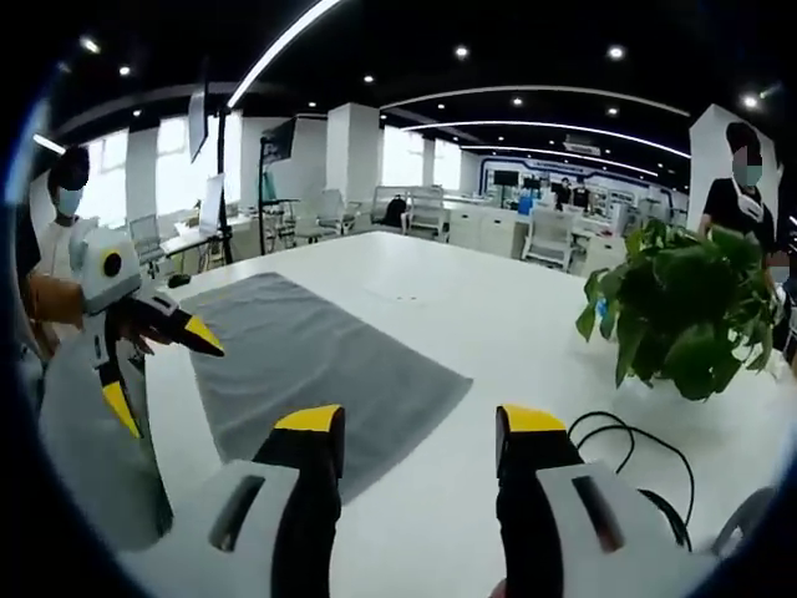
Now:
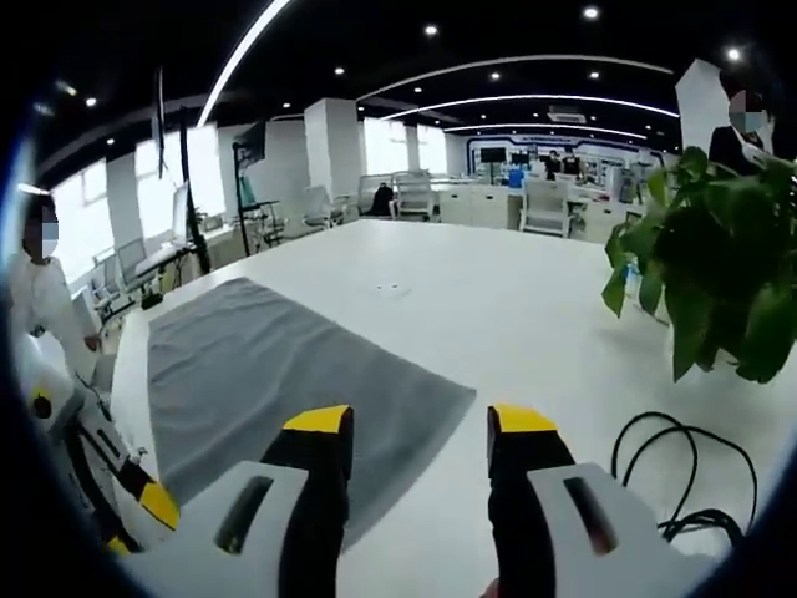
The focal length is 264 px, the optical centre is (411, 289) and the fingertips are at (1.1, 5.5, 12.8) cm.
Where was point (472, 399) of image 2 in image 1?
[469, 386]
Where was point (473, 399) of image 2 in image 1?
[470, 385]
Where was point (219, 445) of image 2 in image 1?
[273, 408]
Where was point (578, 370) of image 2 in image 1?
[549, 375]
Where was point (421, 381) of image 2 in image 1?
[433, 370]
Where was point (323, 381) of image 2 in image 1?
[360, 366]
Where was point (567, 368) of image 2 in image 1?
[540, 373]
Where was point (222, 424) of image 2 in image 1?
[273, 392]
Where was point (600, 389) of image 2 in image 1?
[564, 390]
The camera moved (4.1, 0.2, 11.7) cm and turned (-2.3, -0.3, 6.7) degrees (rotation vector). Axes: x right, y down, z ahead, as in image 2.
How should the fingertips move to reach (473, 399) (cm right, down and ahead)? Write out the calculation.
In image 1: (470, 385)
Lens distortion: small
Without the rotation = (470, 385) rotated by (2.3, 0.3, -6.7) degrees = (481, 366)
Disparity in y = 366 - 399 = -33 px
Pixels from centre = 366 - 289 = 77 px
Depth = (focal length * move down - pixels from centre * move ahead) / disparity = (264 * 0.2 - 77 * 11.7) / (-33) = (52.8 - 900.9) / (-33) = -848.1 / (-33) = 25.7 cm
Right of the camera: about 6.6 cm
Down from the camera: about 11.6 cm
From the fingertips = (right, down, depth) - fingertips = (6.6, 11.6, 25.7) - (1.1, 5.5, 12.8) = (5.5, 6.1, 12.9) cm
Between the fingers? no
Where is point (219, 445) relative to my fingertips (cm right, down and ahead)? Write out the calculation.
In image 1: (273, 408)
Lens distortion: too large to triangulate
Depth: about 18.7 cm
Right of the camera: about -20.6 cm
Down from the camera: about 16.7 cm
From the fingertips = (right, down, depth) - fingertips = (-20.6, 16.7, 18.7) - (1.1, 5.5, 12.8) = (-21.7, 11.2, 5.9) cm
Between the fingers? no
